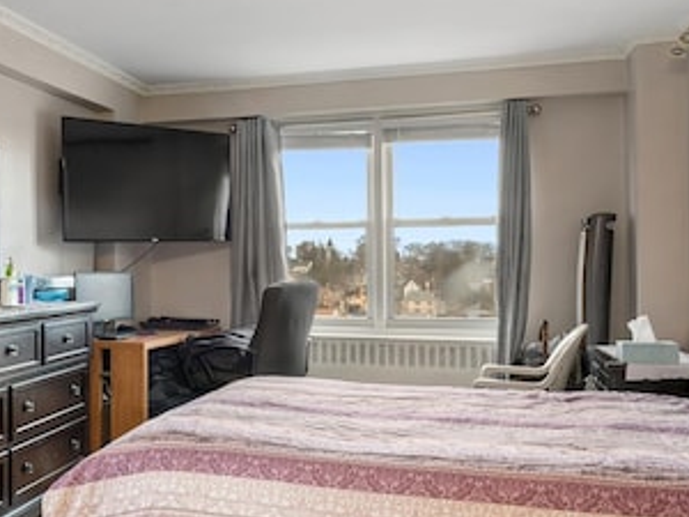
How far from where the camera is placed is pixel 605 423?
2.85 metres

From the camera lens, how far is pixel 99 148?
4735 mm

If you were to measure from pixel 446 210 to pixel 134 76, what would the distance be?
2395 millimetres

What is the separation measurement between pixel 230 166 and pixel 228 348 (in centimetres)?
143

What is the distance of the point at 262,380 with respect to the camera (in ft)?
11.6

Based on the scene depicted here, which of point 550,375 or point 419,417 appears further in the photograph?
point 550,375

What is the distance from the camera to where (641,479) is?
217cm

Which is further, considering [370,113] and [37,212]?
[370,113]

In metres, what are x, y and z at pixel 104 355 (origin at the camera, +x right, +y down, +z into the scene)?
(-1.38, 0.55, 4.27)

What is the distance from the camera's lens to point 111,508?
2.27 metres

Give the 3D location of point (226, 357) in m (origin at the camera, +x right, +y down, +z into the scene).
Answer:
(-0.76, 0.63, 4.82)

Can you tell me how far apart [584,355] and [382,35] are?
221 cm

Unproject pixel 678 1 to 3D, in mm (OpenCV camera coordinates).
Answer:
(1636, -1285, 4134)

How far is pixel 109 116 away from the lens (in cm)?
527

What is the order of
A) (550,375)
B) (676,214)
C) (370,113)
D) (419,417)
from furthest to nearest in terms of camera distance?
(370,113), (676,214), (550,375), (419,417)

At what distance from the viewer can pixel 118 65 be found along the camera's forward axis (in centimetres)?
496

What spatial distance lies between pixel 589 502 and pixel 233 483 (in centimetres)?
97

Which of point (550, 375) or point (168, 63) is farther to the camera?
point (168, 63)

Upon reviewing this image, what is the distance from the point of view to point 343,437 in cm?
254

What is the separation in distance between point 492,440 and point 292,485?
0.73 metres

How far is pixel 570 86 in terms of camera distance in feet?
16.9

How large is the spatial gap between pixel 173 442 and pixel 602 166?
12.6 feet

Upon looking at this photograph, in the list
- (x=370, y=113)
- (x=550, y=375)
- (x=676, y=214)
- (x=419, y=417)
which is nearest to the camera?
(x=419, y=417)
